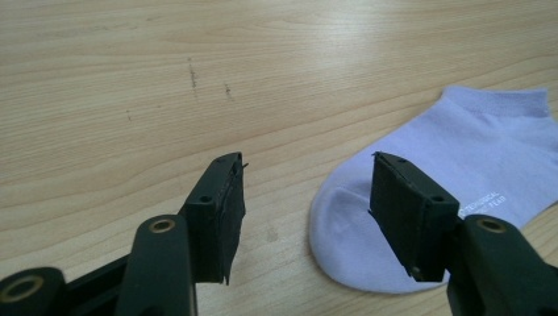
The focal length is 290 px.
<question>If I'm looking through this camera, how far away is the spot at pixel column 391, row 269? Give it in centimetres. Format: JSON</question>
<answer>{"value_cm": 13.3}</answer>
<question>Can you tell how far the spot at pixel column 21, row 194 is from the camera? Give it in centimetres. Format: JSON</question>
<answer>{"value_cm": 14.6}</answer>
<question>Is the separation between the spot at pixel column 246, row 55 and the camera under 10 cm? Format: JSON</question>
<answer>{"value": false}</answer>
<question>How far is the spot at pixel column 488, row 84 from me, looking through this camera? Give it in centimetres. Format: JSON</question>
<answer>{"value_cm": 20.9}</answer>
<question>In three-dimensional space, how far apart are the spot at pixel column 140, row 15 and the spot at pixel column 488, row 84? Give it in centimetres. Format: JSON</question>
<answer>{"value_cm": 27.2}</answer>
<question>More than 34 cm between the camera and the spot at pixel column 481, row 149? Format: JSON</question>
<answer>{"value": false}</answer>
